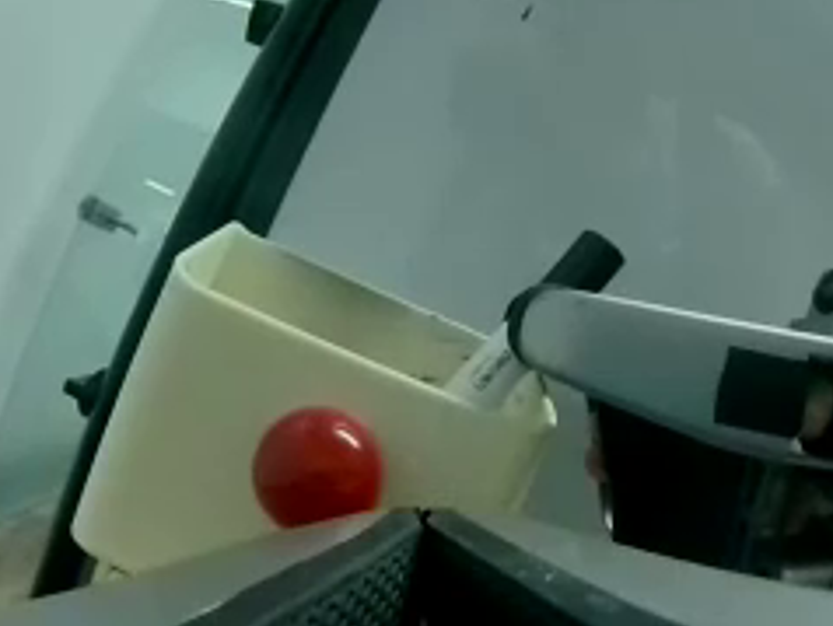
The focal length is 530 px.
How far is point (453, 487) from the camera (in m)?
0.14
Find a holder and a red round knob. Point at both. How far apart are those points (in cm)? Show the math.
Holder: at (236, 379), depth ≈ 13.9 cm
Red round knob: at (316, 466), depth ≈ 12.3 cm
Offset across the image ≈ 3.1 cm
Depth offset = 13.9 - 12.3 = 1.6 cm
Total distance = √(offset across the image² + depth offset²) = √(3.1² + 1.6²) = 3.5 cm
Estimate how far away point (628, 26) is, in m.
0.31
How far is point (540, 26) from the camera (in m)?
0.30
